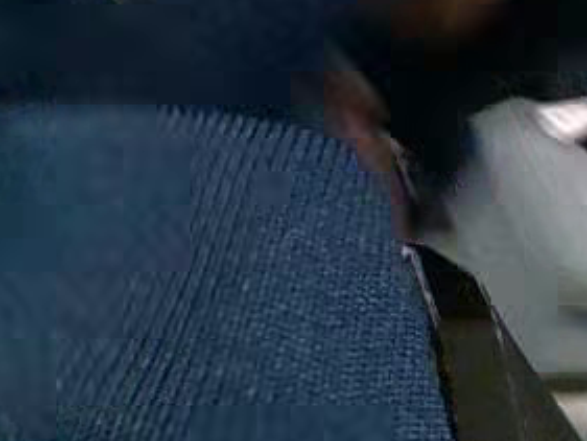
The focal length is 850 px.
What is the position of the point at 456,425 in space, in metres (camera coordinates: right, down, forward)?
(0.014, 0.018, 0.075)

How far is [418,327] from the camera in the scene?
0.271 feet

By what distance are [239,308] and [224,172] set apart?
0.017m

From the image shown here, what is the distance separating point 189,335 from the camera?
69mm

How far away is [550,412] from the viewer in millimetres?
83

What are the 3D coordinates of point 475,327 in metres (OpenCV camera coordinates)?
(0.019, 0.011, 0.087)

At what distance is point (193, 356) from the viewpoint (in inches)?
2.67

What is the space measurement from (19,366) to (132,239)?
0.014 metres

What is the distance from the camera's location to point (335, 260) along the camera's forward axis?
8.1 cm

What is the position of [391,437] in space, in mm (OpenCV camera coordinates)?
(8, 17, 69)

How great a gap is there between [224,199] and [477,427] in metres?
0.031

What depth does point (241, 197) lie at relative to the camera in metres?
0.082

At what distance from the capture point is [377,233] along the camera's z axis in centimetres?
8.9

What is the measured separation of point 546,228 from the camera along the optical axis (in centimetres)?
89.2

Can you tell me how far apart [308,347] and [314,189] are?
0.068 feet

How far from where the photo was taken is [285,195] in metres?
0.084
